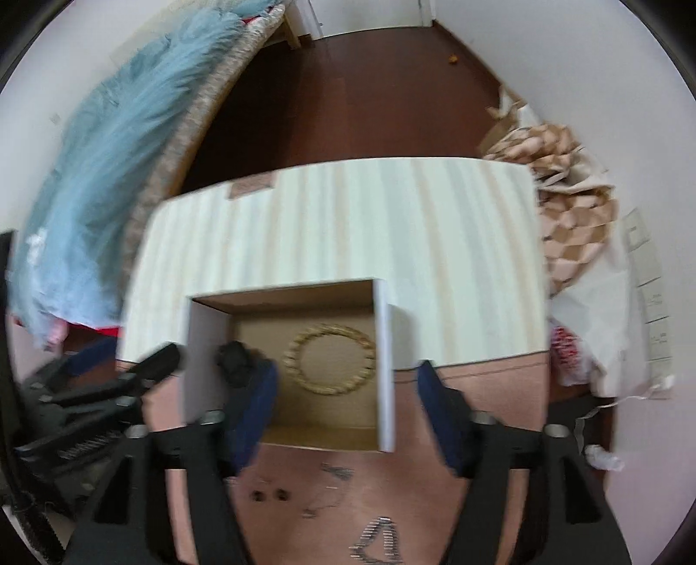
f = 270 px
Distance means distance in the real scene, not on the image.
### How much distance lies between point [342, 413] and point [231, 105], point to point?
About 173.7 cm

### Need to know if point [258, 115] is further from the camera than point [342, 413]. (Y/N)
Y

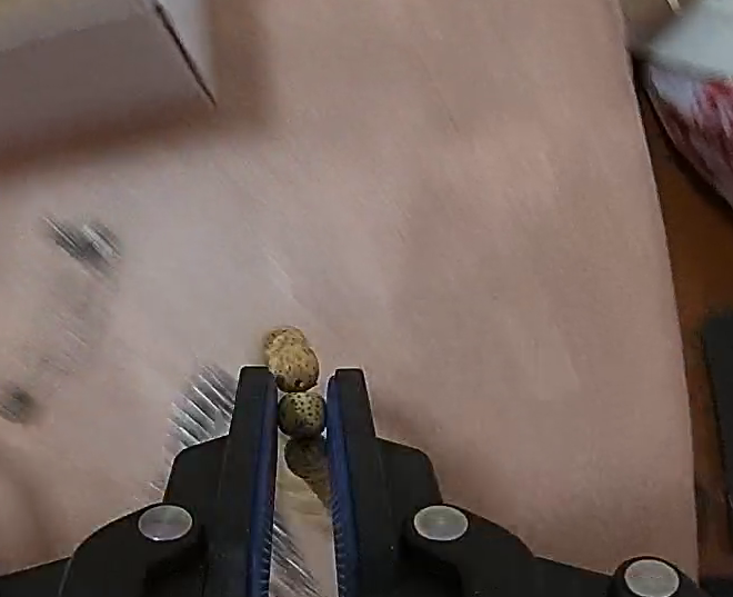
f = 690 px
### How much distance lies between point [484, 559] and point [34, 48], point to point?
About 18.4 cm

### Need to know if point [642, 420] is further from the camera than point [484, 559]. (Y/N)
Y

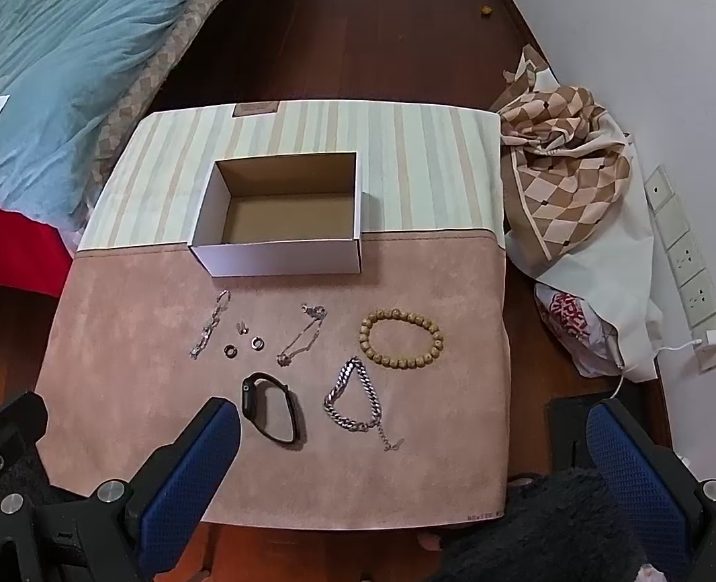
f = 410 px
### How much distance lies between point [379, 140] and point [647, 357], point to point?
About 62.9 cm

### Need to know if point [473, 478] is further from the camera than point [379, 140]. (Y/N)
N

